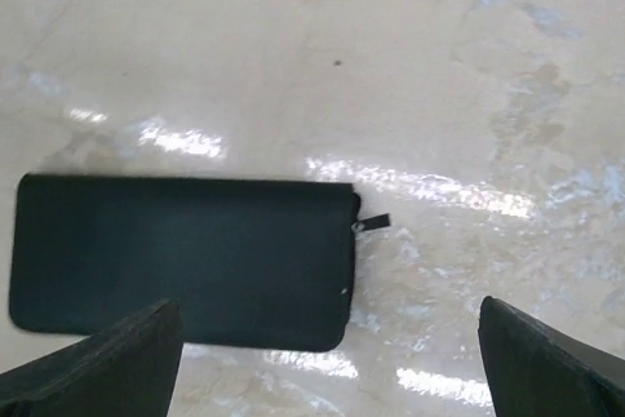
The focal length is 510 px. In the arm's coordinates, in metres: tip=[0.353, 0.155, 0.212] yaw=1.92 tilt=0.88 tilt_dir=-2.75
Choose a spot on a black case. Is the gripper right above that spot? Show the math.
Black case: pixel (253, 257)
Spot straight below the gripper: (348, 278)
Offset right in the picture ~ -0.062 m
Offset up in the picture ~ 0.013 m
Picture right, in the arm's axes = (cos(yaw), sin(yaw)) = (cos(1.92), sin(1.92)) = (-0.342, 0.940)
Picture up, in the arm's axes = (-sin(yaw), cos(yaw)) = (-0.940, -0.342)
Move = offset right * picture right + offset up * picture up = -0.062 * (-0.342, 0.940) + 0.013 * (-0.940, -0.342) = (0.009, -0.063) m
Target = tip + move = (0.353, 0.155) + (0.009, -0.063) = (0.362, 0.092) m
Length of the move = sqrt(0.009**2 + (-0.063)**2) = 0.064 m
Lined up (within 0.02 m)? 0.064 >= 0.02, so no
